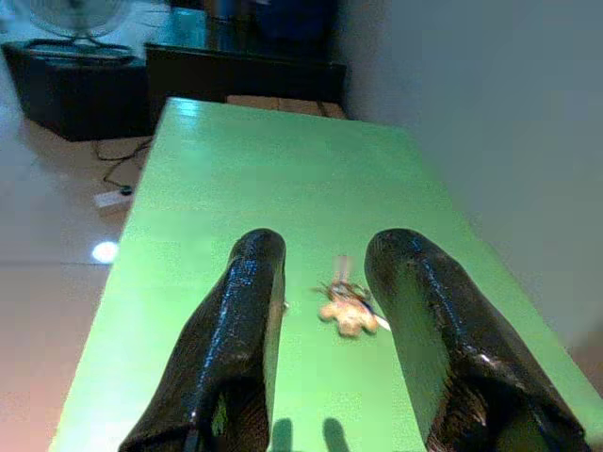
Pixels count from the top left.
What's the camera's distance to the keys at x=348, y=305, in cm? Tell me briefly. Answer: 34.8 cm, roughly.
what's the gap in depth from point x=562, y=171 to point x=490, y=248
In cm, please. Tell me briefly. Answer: Point x=490, y=248 is farther by 9.7 cm.
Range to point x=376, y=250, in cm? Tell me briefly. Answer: Looks like 9.9 cm.
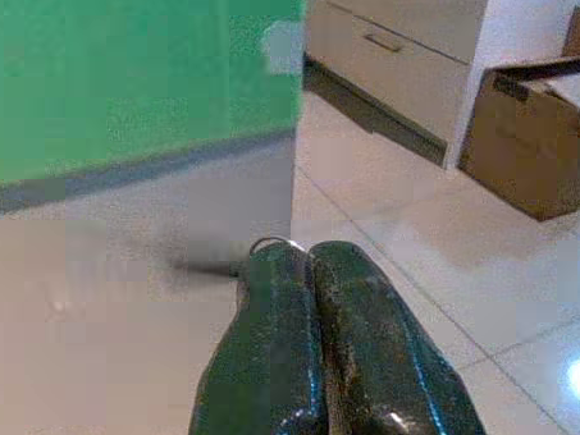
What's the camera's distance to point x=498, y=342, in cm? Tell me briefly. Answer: 99.3 cm, roughly.
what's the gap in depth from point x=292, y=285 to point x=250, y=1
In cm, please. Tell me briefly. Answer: Point x=250, y=1 is farther by 34.2 cm.
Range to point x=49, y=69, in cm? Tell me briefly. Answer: Looks like 37.6 cm.
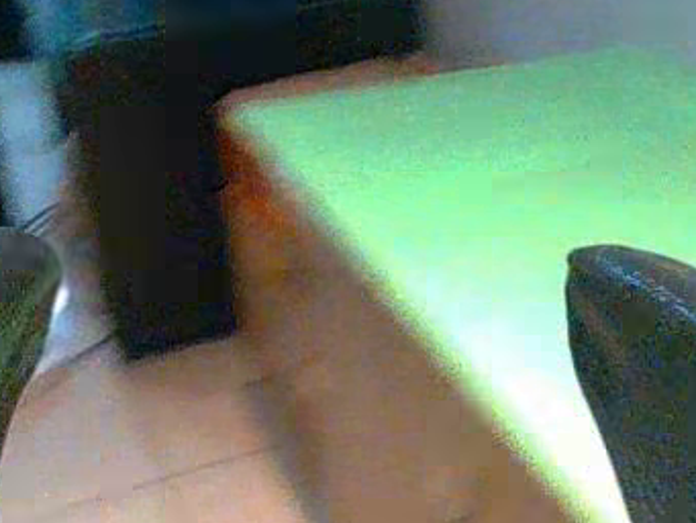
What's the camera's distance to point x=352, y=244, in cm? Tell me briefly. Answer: 56.2 cm, roughly.
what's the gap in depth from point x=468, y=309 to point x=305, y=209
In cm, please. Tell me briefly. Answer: Point x=305, y=209 is farther by 13.2 cm.
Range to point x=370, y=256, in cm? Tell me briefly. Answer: Looks like 54.8 cm.
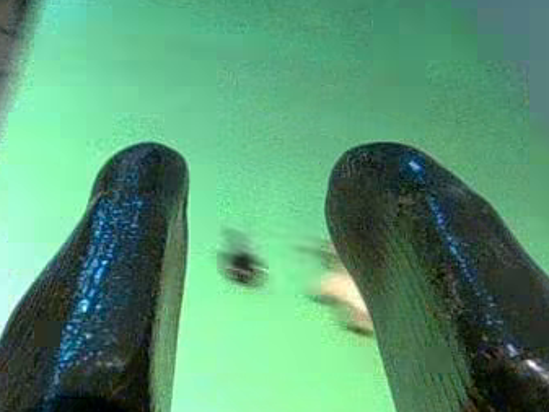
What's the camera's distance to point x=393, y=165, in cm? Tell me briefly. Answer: 9.2 cm, roughly.
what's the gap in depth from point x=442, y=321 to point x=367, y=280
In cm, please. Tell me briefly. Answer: Point x=367, y=280 is farther by 2.8 cm.
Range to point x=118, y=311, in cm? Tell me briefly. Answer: Looks like 6.3 cm.
